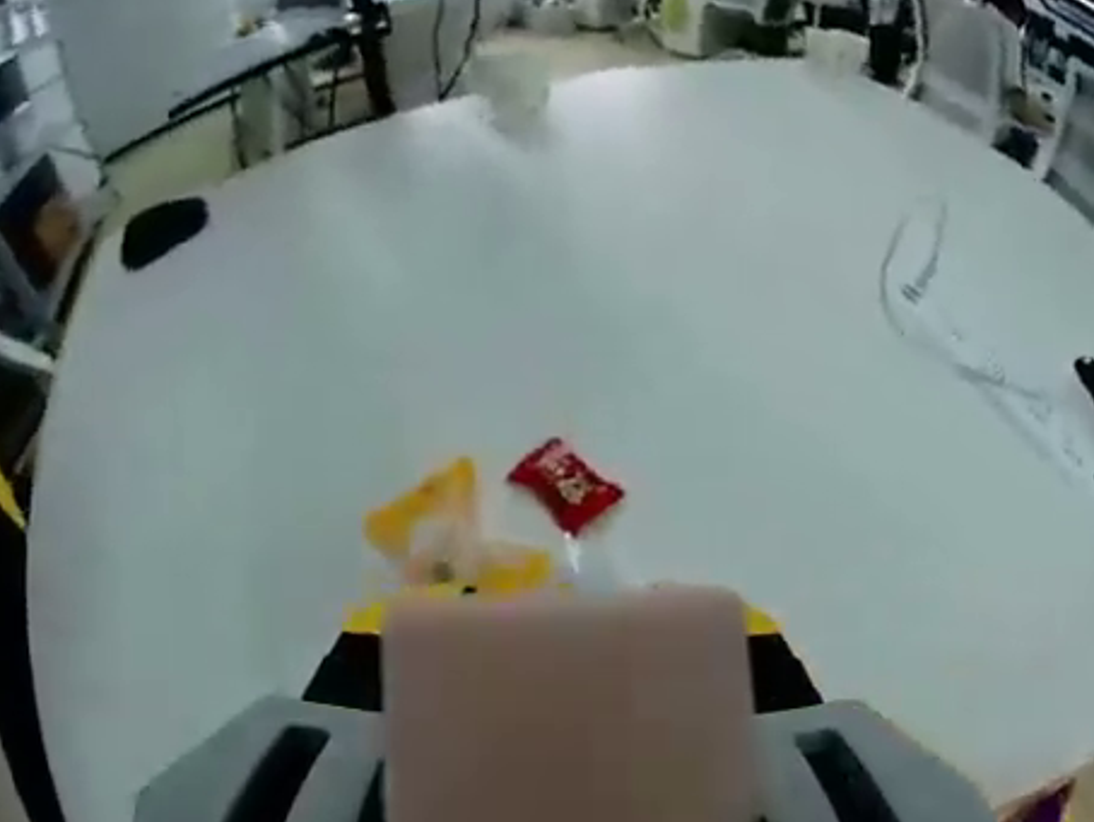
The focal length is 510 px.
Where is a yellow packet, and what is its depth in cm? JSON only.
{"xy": [422, 514], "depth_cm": 18.2}
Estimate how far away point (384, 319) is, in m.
0.283
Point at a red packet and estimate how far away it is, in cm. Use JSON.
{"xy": [567, 476], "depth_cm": 20.0}
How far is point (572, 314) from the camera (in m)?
0.283
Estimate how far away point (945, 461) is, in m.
0.208
